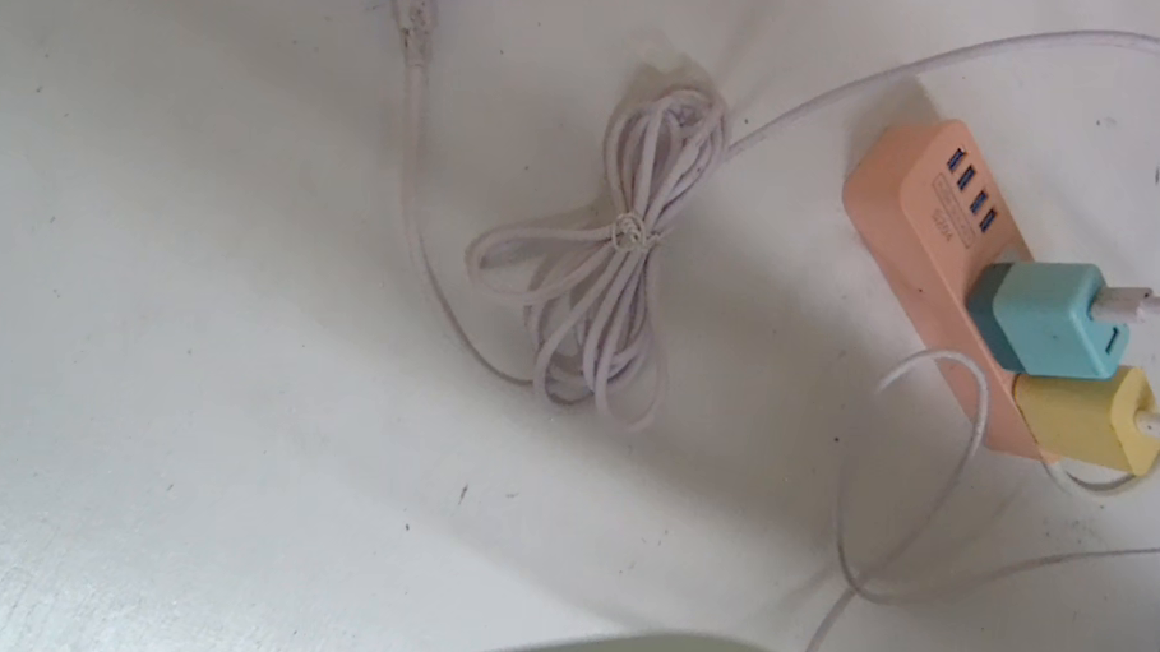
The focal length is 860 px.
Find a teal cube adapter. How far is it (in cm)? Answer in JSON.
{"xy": [1030, 300], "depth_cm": 33.2}
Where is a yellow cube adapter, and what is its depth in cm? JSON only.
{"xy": [1081, 412], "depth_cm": 34.5}
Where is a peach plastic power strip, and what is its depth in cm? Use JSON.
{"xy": [928, 204], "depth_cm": 34.4}
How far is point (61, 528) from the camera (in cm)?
23.0
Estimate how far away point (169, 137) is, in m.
0.239
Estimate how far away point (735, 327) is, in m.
0.338
